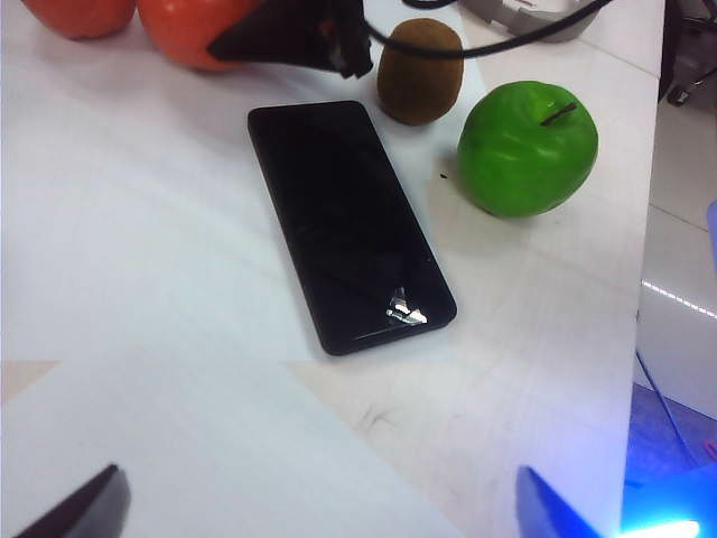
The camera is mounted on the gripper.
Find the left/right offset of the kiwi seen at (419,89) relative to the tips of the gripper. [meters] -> right 0.04 m
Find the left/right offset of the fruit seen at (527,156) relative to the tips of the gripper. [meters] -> right 0.10 m
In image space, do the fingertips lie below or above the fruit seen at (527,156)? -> below
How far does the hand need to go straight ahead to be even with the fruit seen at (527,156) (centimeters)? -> approx. 22 cm
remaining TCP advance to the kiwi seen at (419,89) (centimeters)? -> approx. 28 cm
